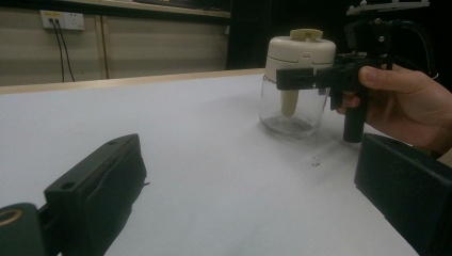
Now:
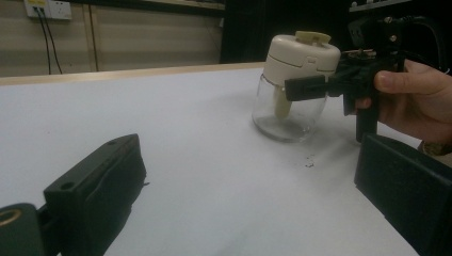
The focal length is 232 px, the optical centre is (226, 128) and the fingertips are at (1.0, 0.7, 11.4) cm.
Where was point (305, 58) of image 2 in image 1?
[299, 54]
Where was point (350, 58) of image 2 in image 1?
[343, 57]
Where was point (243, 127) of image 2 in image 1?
[249, 127]
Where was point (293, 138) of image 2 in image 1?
[299, 136]
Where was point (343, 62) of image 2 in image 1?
[338, 62]
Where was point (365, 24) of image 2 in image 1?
[357, 24]
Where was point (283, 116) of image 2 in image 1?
[289, 115]
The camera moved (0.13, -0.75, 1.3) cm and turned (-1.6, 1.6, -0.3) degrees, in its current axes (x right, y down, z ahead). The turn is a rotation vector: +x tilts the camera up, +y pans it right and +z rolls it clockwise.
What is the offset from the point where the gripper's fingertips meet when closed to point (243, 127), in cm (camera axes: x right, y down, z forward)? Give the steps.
In image 1: (249, 127)
Lens distortion: small
Corrected for the turn = (249, 127) rotated by (1.6, -1.6, 0.3) degrees = (243, 121)
Disparity in y = 121 - 127 = -6 px, too small to triangulate
Depth ≈ 30.5 cm
Right of the camera = (x - centre x) × depth / focal length = (243 - 226) × 30.5 / 232 = 2.2 cm
Down from the camera = (y - centre y) × depth / focal length = (127 - 128) × 30.5 / 232 = -0.1 cm
Offset = (right, down, depth) - fingertips = (2.2, -0.1, 30.5) - (1.0, 0.7, 11.4) = (1.2, -0.8, 19.1) cm
Between the fingers? no
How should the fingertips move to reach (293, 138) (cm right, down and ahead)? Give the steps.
In image 1: (299, 136)
Lens distortion: small
Corrected for the turn = (299, 136) rotated by (1.6, -1.6, 0.3) degrees = (292, 130)
Disparity in y = 130 - 138 = -8 px, too small to triangulate
Depth ≈ 28.6 cm
Right of the camera = (x - centre x) × depth / focal length = (293 - 226) × 28.6 / 232 = 8.3 cm
Down from the camera = (y - centre y) × depth / focal length = (138 - 128) × 28.6 / 232 = 1.2 cm
Offset = (right, down, depth) - fingertips = (8.3, 1.2, 28.6) - (1.0, 0.7, 11.4) = (7.3, 0.5, 17.2) cm
Between the fingers? no
